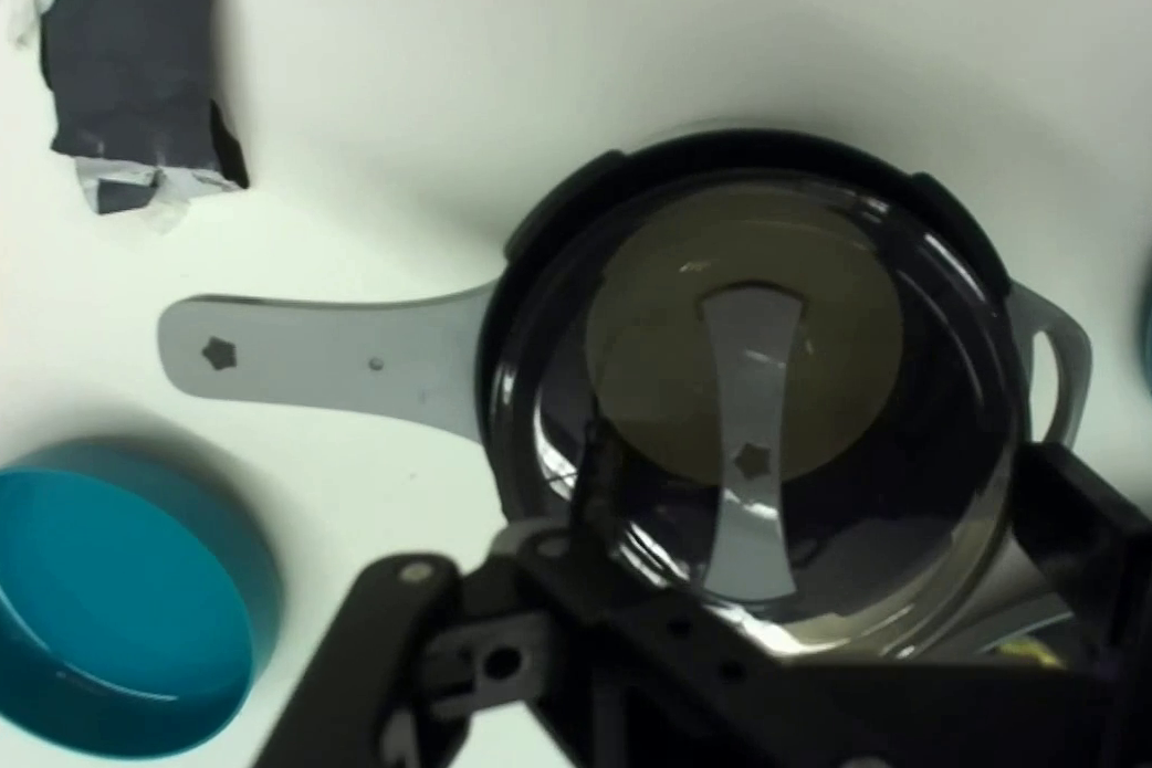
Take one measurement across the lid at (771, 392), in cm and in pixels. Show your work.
Real size ≈ 10.4 cm
Edge pixels: (548, 267), (1001, 521)
Apparent size = √((1001 − 548)² + (521 − 267)²) = 519 px
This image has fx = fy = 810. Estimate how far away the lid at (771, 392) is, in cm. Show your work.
Distance from the camera = focal length × real size / apparent size = 810 × 10.4 / 519 = 16.2 cm
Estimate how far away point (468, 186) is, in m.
0.237
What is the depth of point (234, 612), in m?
0.291
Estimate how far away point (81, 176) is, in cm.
23.0
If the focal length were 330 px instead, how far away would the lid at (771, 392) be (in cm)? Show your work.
Distance from the camera = focal length × real size / apparent size = 330 × 10.4 / 519 = 6.6 cm
